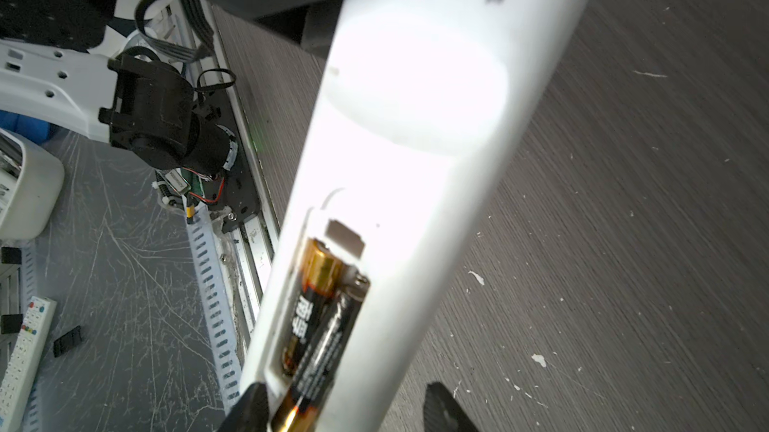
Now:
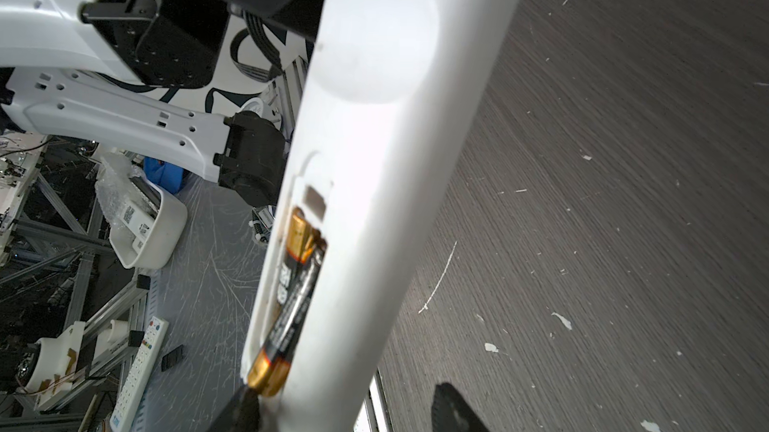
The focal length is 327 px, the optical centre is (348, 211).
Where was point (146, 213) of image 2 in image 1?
[1, 169]
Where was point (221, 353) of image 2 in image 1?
[132, 330]
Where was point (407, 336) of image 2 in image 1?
hidden
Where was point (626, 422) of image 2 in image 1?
[524, 356]
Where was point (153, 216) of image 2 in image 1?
[13, 175]
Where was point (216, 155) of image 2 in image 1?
[102, 111]
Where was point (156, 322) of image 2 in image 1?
[39, 303]
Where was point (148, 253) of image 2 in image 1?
[13, 221]
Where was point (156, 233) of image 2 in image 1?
[21, 196]
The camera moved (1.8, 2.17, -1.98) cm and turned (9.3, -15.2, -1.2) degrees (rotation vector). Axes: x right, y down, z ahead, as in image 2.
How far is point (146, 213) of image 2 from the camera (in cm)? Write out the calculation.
Match in image 1: (1, 169)
Lens distortion: small
Corrected for the turn = (1, 169) rotated by (-9.3, 15.2, 1.2) degrees = (150, 221)
Disparity in y = 221 - 213 = 8 px, too small to triangulate
Estimated depth ≈ 72.8 cm
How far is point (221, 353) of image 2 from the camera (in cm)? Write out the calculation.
Match in image 1: (132, 330)
Lens distortion: small, but non-square pixels can throw off triangulation
Estimated depth ≈ 49.6 cm
